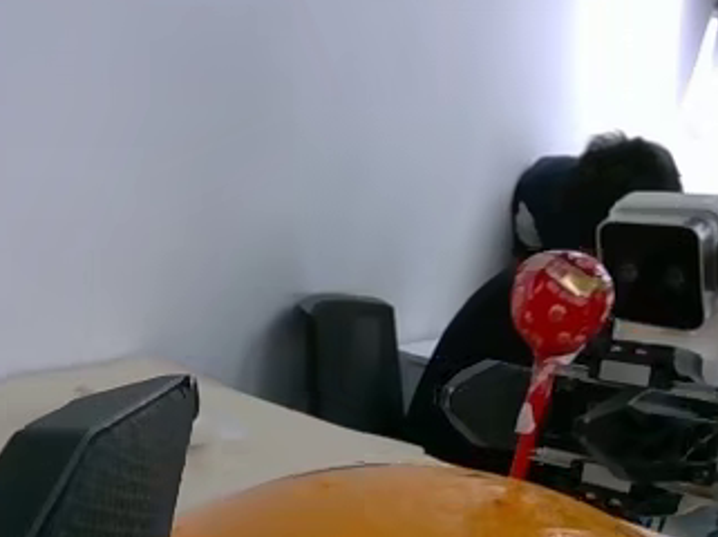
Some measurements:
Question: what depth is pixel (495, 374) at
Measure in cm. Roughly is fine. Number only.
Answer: 32

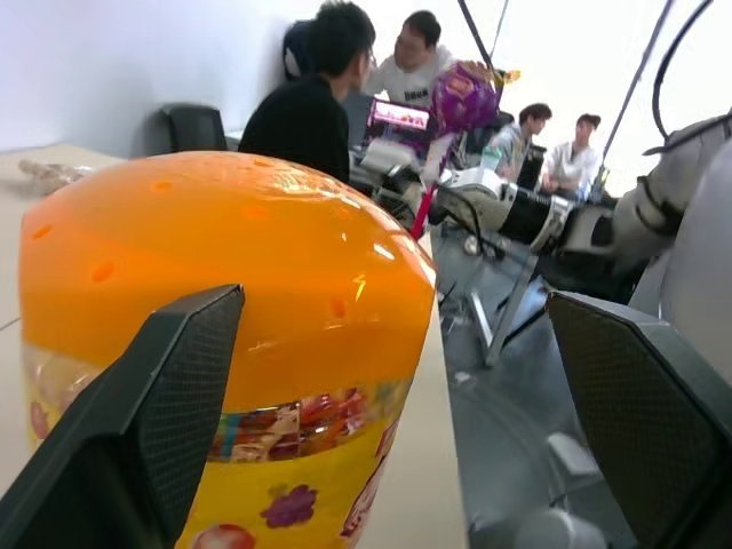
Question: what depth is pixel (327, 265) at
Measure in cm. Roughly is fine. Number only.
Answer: 12

